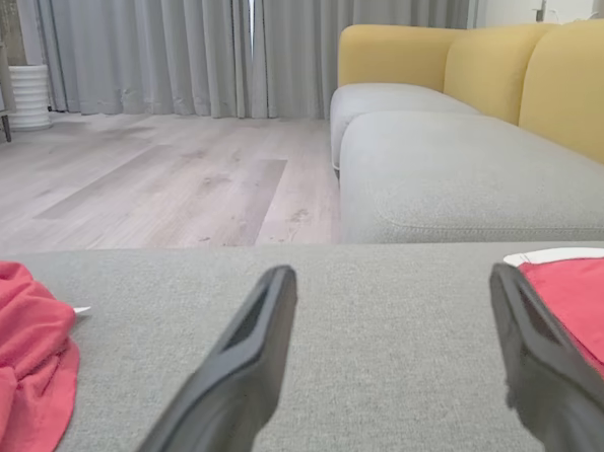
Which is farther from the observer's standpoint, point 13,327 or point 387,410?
point 13,327

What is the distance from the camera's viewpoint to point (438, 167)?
0.88 metres

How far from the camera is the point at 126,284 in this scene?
442 millimetres

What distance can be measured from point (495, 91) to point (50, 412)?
189.8 centimetres

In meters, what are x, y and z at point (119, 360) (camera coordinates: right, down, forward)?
(-0.112, 0.085, 0.331)

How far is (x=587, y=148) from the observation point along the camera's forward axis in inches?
45.68

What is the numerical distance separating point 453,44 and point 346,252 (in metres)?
2.48

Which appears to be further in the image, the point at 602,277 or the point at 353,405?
the point at 602,277

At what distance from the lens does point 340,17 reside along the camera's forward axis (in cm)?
359.0

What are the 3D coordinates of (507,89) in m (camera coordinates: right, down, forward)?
(0.748, -0.505, 1.734)

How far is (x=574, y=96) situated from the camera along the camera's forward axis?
125.3cm

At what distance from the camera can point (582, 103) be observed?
3.946 feet

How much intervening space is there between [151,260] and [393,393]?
0.29 m

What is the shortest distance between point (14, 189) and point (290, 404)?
211.2 centimetres

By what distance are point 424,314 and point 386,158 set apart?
26.62 inches

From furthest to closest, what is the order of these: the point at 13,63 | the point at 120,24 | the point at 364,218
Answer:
the point at 120,24
the point at 13,63
the point at 364,218

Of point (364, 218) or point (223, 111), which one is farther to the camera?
point (223, 111)

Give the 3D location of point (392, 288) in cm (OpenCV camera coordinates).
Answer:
(7.4, 5.1, 40.0)

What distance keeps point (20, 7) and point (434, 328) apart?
160.87 inches

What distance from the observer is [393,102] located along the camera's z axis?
6.186 feet

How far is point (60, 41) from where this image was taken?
3755 millimetres

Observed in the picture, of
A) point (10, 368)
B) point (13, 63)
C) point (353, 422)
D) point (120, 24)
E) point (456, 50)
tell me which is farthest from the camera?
point (120, 24)

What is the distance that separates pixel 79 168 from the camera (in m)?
2.36
